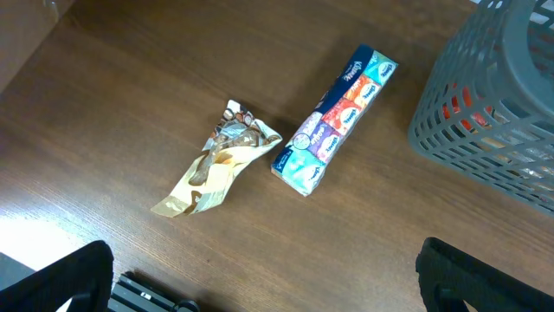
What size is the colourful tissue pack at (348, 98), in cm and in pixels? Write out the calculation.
Real size ~ 26.6 cm
Opposite edges: (288, 183), (381, 53)
Size in the image = sqrt((381 - 288)**2 + (183 - 53)**2) = 160 px
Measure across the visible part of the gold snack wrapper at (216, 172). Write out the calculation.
Real size ~ 17.8 cm
Opposite edges: (187, 214), (256, 118)
Size in the image = sqrt((256 - 187)**2 + (214 - 118)**2) = 118 px
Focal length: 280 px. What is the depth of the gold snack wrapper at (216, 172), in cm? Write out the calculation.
Depth = focal length * real size / size in the image = 280 * 17.8 / 118 = 42.2 cm
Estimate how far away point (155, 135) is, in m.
0.482
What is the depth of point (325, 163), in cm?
42.6
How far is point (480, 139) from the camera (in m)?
0.330
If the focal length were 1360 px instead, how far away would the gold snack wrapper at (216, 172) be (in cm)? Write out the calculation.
Depth = focal length * real size / size in the image = 1360 * 17.8 / 118 = 205.2 cm
